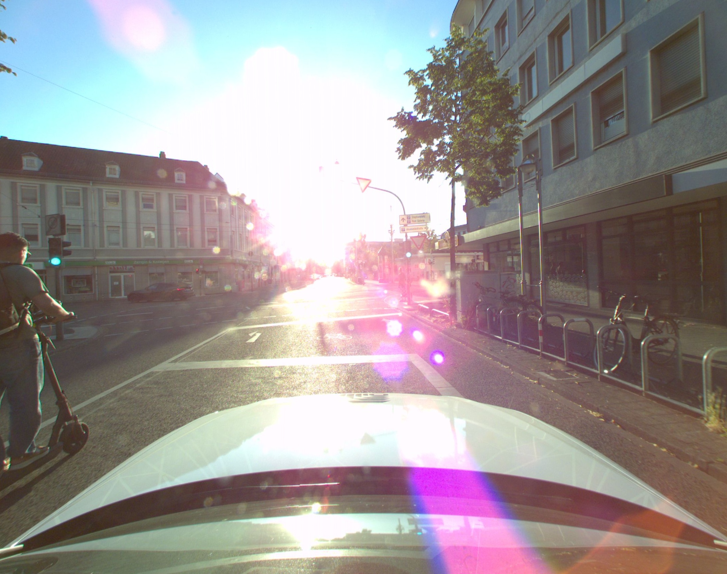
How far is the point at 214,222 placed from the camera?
34.4m

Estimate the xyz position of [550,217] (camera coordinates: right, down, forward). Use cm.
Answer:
(550, -203, 955)

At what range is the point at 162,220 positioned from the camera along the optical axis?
3218cm

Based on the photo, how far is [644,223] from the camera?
12.2 metres

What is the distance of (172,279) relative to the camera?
32.8 meters

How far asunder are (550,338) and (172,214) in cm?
3592

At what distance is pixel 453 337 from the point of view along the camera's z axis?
774cm

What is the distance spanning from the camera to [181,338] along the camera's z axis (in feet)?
28.0

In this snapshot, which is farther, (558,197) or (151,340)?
(558,197)

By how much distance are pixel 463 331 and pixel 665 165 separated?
6.34 m

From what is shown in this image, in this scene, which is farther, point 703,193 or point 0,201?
point 0,201

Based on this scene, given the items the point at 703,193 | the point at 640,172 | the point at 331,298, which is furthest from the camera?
the point at 331,298

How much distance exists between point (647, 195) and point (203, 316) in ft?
48.6

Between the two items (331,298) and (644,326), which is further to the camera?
(331,298)

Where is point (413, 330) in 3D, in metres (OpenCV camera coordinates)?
(1.32, 1.14, 8.79)

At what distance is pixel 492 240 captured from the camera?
1546cm

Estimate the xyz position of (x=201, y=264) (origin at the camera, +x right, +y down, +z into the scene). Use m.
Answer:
(-16.35, -2.30, 32.13)

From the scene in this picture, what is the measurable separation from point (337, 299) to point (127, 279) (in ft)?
79.5

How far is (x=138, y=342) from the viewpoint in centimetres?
831

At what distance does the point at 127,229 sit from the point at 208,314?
79.3 feet

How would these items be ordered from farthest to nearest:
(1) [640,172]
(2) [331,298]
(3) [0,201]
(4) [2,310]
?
(3) [0,201]
(2) [331,298]
(1) [640,172]
(4) [2,310]

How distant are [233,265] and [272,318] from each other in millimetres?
27469

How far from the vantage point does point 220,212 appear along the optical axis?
34.9 m
